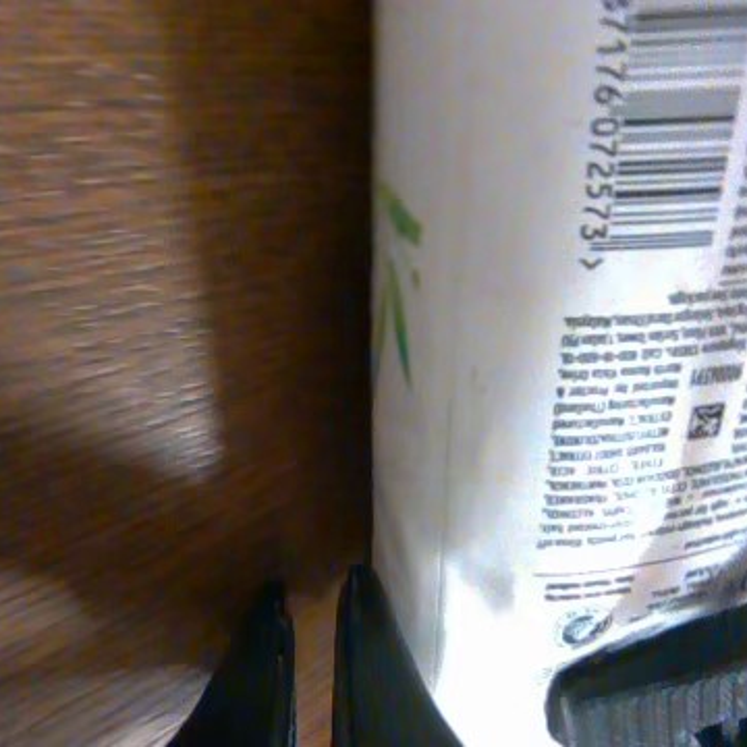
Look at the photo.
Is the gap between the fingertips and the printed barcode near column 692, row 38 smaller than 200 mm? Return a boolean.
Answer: True
